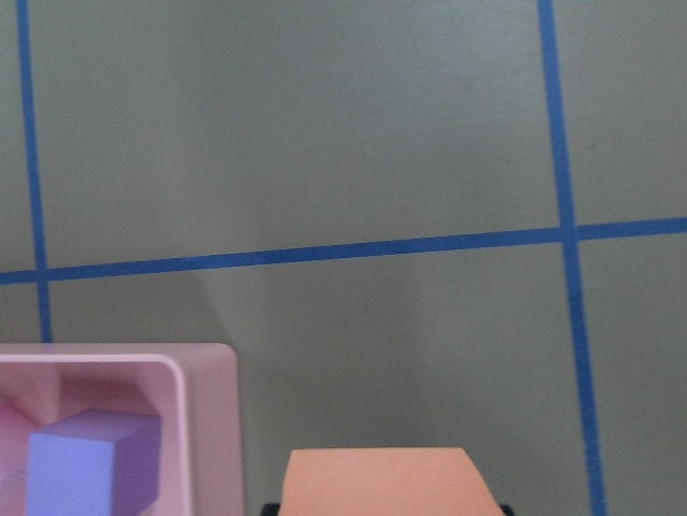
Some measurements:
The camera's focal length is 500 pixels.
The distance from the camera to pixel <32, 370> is 38.8 centimetres.
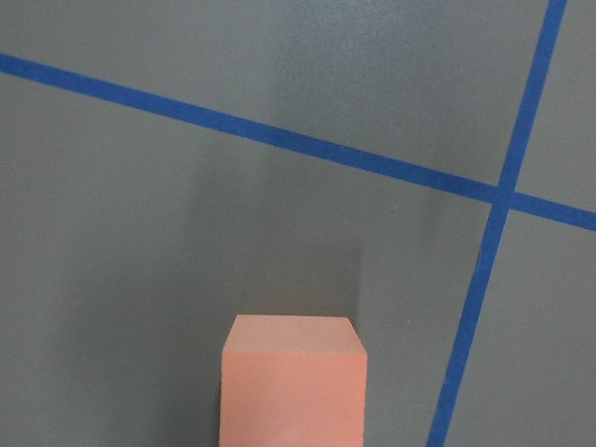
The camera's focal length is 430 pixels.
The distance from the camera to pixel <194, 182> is 24.0 centimetres.
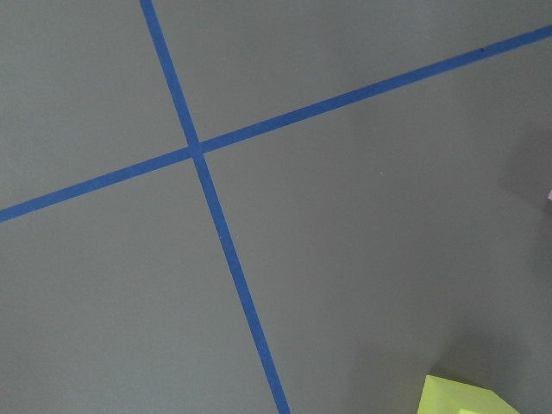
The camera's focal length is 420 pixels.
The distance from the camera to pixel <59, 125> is 35.9 centimetres.
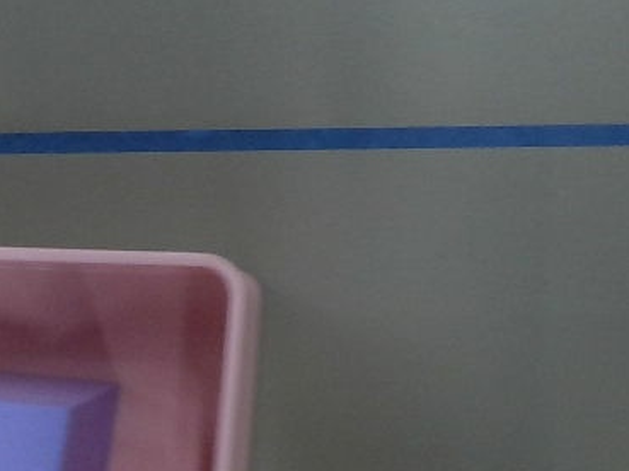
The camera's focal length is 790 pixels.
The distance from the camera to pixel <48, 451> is 30.9 centimetres.
